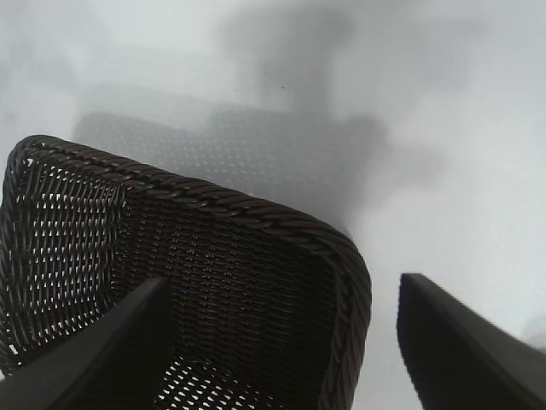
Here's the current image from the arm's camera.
- At what distance from the camera does pixel (17, 240) appear? [millimetres] No need to be exact.
- Close to 356 mm.
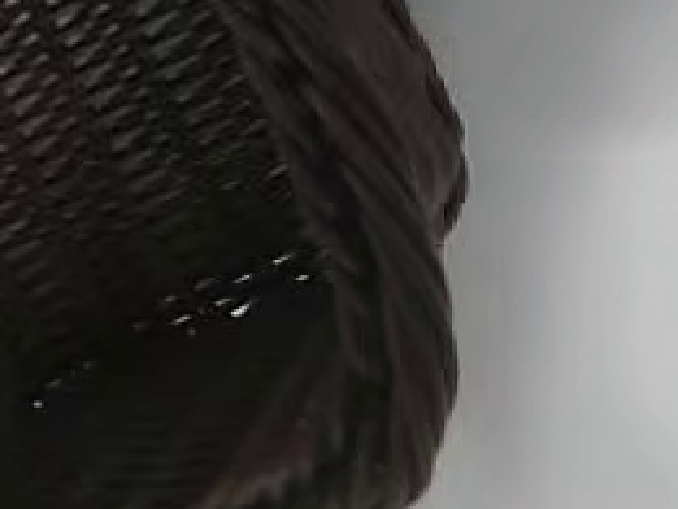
- At what distance from the camera does pixel (479, 325) appear? [millimetres] No need to be exact.
- Close to 327 mm.
